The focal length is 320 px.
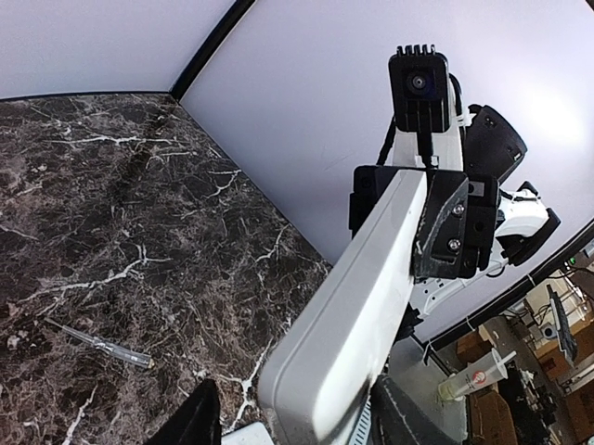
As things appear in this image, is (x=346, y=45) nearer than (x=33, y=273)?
No

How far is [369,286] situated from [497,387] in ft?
11.773

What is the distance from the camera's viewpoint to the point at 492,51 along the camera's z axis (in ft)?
1.746

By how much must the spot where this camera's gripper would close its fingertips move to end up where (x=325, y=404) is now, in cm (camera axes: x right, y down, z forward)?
(0.5, -1.6, -3.3)

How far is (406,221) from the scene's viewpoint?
0.111 metres

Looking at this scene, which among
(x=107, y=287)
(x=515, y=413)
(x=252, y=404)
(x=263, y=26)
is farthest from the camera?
(x=515, y=413)

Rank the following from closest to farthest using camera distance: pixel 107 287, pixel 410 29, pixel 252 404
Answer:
pixel 107 287
pixel 252 404
pixel 410 29

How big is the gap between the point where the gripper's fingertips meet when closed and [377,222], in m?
0.064

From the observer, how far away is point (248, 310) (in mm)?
481

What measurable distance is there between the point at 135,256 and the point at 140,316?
0.090 meters

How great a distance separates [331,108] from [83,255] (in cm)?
59.9

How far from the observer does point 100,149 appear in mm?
466

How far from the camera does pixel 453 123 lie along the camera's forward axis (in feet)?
0.593

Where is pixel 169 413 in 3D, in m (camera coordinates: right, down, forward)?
(-0.131, 0.208, 0.290)

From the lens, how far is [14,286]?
24.8 centimetres

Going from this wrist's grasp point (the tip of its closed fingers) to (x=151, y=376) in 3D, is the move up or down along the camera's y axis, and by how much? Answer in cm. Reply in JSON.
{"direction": "down", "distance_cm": 11.8}

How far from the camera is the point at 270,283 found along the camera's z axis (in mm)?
562

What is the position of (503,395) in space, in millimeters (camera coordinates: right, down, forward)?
(2129, 1706, 2343)

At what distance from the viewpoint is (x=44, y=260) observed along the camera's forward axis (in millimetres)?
293

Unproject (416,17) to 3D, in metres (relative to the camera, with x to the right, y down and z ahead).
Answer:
(0.285, -0.464, 0.572)

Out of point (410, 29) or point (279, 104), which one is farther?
point (279, 104)

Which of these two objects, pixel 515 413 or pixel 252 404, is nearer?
pixel 252 404

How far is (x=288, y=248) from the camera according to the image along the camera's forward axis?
0.675 metres

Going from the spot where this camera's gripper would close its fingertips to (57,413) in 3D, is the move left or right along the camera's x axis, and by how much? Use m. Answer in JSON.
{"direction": "left", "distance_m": 0.221}

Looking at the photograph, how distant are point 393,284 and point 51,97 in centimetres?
63.4

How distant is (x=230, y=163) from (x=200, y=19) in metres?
0.375

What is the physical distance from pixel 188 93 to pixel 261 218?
45.6cm
